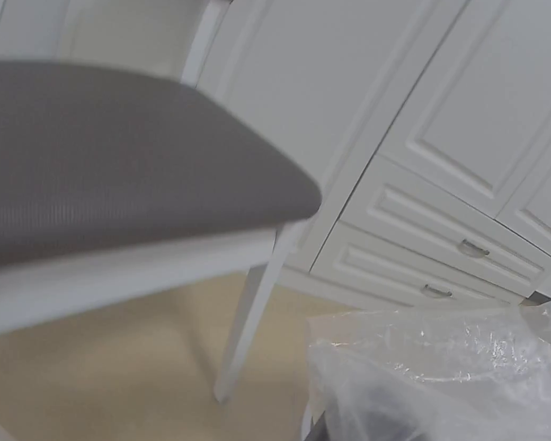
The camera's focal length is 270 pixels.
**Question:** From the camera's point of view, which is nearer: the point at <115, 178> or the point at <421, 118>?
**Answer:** point at <115, 178>

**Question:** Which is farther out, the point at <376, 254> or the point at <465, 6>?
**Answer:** point at <376, 254>

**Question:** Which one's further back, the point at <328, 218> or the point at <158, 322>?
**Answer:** point at <328, 218>

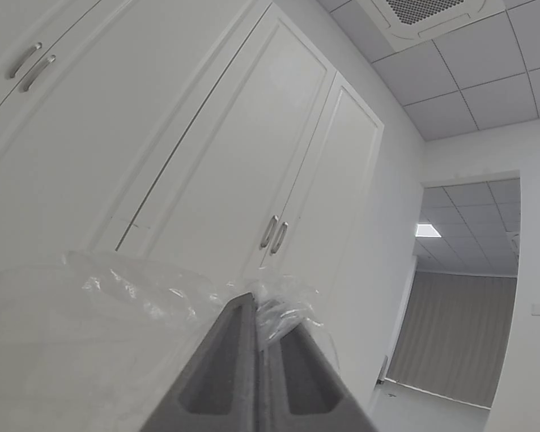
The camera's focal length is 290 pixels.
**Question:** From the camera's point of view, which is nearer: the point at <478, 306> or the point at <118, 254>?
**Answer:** point at <118, 254>

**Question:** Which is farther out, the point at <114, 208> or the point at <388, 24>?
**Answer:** point at <388, 24>

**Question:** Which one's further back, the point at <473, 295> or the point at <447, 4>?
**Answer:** point at <473, 295>

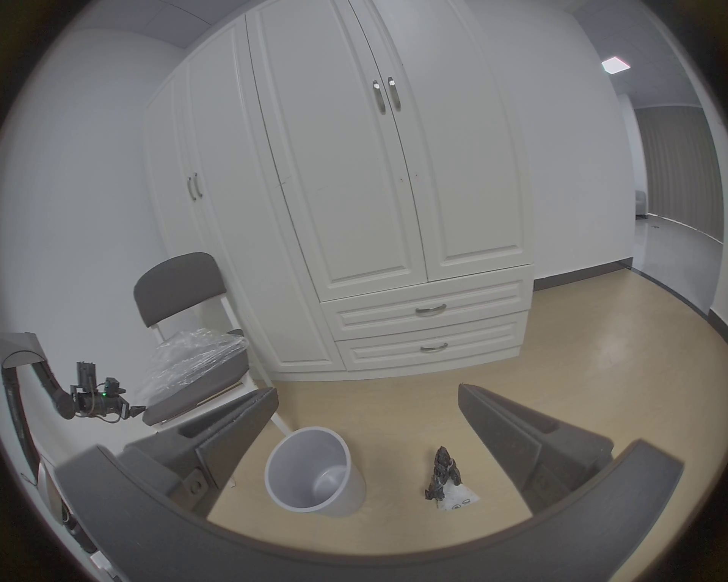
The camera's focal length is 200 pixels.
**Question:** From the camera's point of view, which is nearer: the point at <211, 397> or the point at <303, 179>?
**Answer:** point at <211, 397>

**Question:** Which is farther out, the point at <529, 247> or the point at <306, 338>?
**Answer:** point at <306, 338>

